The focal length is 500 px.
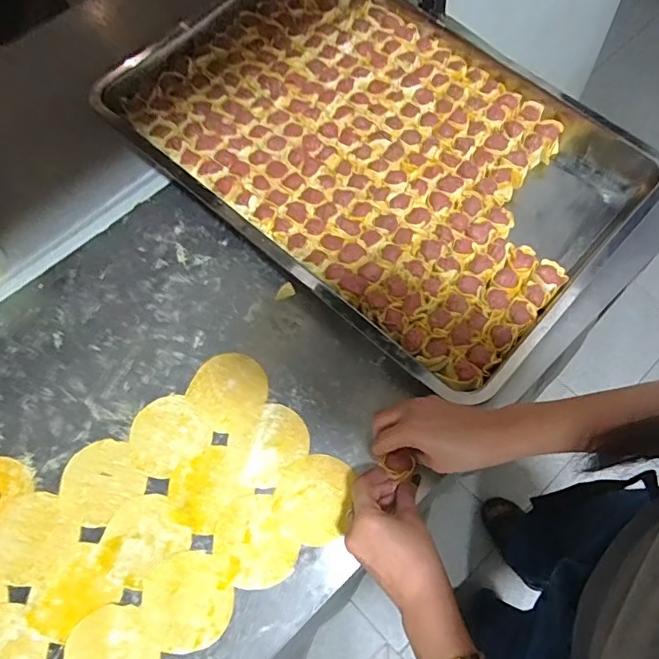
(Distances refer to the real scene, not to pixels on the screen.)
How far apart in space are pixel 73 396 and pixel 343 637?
36.22 inches

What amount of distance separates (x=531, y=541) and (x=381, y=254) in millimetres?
904

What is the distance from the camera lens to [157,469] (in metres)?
0.524

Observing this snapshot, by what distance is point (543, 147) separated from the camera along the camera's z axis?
0.592 meters

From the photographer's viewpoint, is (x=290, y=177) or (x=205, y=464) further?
(x=290, y=177)

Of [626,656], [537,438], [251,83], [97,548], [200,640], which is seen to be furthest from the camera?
[251,83]

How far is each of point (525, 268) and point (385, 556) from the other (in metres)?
0.330

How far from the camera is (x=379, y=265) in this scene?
1.798 feet

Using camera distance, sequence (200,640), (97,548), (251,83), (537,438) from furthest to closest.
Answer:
(251,83)
(97,548)
(200,640)
(537,438)

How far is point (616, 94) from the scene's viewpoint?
1634 mm

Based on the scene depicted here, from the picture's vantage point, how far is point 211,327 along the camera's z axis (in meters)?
0.580

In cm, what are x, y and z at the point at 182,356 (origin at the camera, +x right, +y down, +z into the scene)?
(-15.3, 3.3, 57.2)

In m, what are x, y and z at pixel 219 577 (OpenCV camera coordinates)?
(-0.100, 0.234, 0.472)

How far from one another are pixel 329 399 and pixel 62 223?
404 mm

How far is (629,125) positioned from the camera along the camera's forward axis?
163.0cm

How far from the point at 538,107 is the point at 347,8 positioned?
29.2cm

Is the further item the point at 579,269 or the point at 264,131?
the point at 264,131

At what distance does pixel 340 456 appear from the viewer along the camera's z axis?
501 millimetres

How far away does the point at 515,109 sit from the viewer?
61.2cm

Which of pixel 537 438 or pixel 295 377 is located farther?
pixel 295 377

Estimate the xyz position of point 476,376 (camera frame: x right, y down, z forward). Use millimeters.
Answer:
(148, 48, 480)

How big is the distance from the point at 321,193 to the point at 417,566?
41.0 centimetres

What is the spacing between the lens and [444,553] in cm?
118.4
